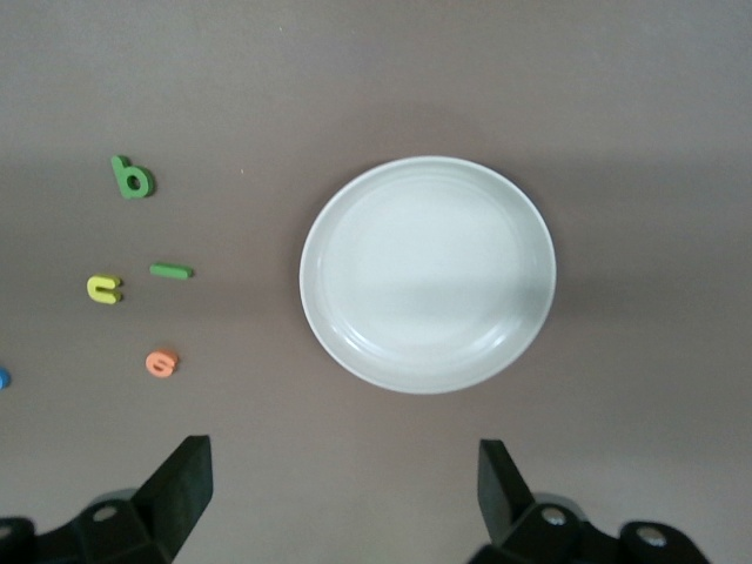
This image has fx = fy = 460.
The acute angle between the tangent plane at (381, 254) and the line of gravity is 88°.
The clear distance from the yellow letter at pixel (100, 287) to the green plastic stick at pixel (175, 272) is 31mm.
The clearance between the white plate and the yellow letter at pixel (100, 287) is 160mm.
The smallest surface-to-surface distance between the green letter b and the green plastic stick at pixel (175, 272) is 54mm.
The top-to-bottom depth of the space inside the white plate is 22mm.
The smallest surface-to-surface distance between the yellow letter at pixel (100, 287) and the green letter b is 73mm.
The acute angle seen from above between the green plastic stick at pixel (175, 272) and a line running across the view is 9°.
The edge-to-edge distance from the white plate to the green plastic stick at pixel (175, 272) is 97mm.
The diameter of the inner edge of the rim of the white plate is 190mm.
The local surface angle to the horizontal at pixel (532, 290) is 36°.
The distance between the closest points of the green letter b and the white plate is 128mm.
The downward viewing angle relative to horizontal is 68°.
